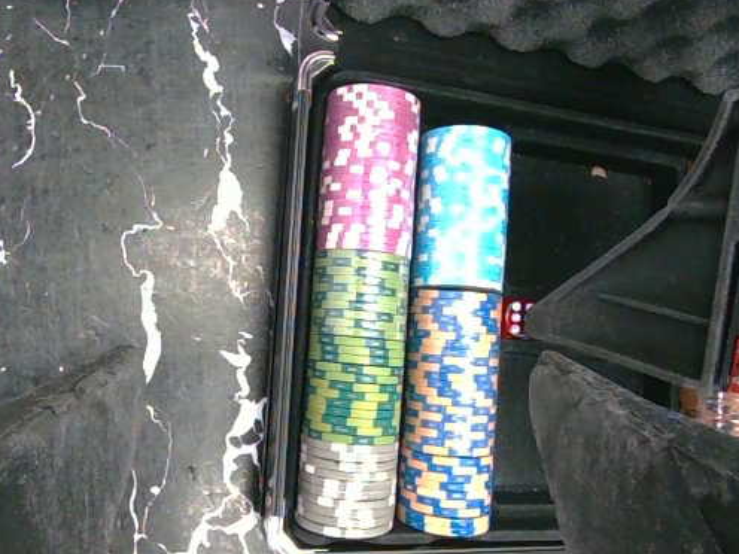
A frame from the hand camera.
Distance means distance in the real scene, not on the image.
The direct distance between the spot at pixel (224, 493) and the spot at pixel (349, 246) works out to 0.120 metres.
The range from the camera to the spot at pixel (648, 322) is 0.234 metres.
The distance between the lens and the spot at pixel (349, 246) is 0.252 metres.
A string stretched from the spot at pixel (389, 49) to the spot at pixel (648, 322) would measure 0.147 metres.
Measured from the camera, the spot at pixel (224, 493) is 0.273 metres away.
Between the spot at pixel (52, 478) and the spot at pixel (197, 317), the one more in the foreground is the spot at pixel (52, 478).
In camera coordinates, the spot at pixel (389, 49) has a depth of 0.267 metres.
The camera is separated from the spot at pixel (188, 384) by 0.272 metres.
